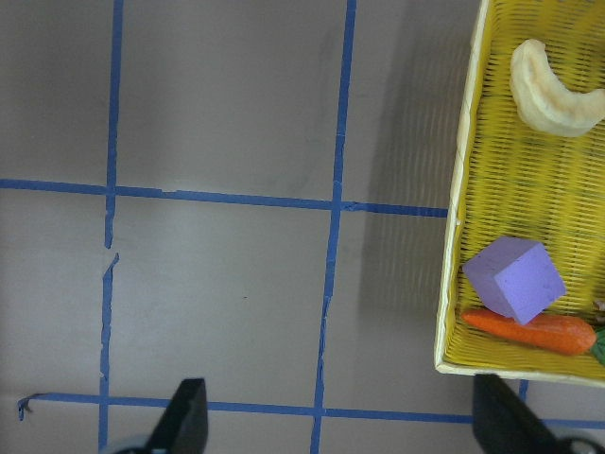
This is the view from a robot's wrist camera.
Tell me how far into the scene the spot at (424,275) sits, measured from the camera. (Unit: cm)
49.0

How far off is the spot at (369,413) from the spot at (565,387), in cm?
23.1

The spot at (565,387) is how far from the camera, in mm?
507

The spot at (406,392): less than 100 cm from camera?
Yes

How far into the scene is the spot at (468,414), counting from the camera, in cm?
50.6

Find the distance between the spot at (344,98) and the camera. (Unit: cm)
46.8

